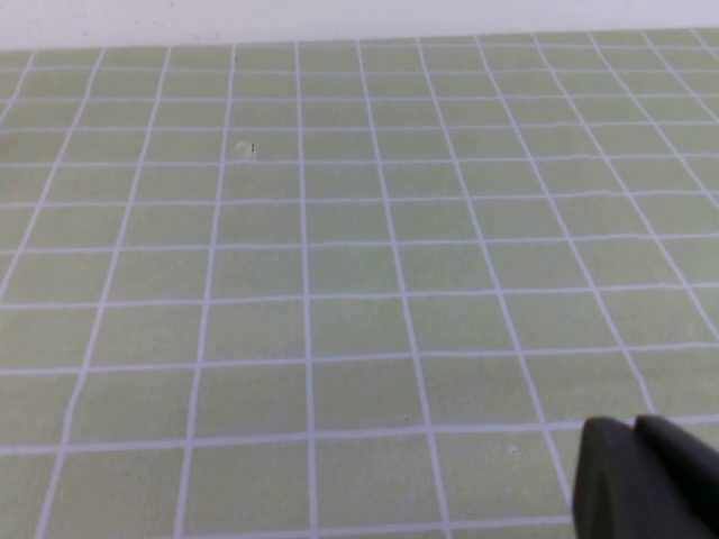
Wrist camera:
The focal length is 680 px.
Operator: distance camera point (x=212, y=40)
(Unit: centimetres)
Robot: Approx. 54.2 centimetres
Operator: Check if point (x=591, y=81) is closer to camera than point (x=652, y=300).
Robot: No
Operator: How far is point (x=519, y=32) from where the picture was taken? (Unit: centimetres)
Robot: Approx. 57.9 centimetres
